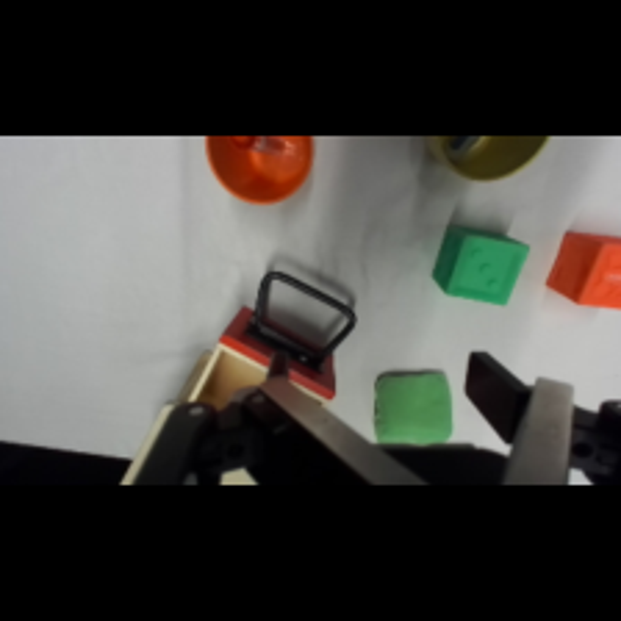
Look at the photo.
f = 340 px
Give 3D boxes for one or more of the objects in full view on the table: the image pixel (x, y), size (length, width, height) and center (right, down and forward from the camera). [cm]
1. green block: [472, 264], [6.2, 5.7, 4.9], [15.2, -4.6, 31.3] cm

